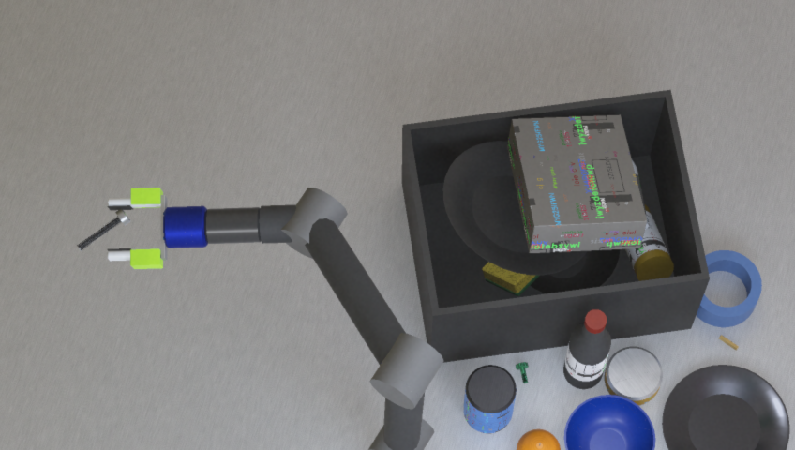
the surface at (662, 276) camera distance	3.40 m
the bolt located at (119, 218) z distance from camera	3.14 m
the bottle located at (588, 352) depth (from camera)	3.31 m
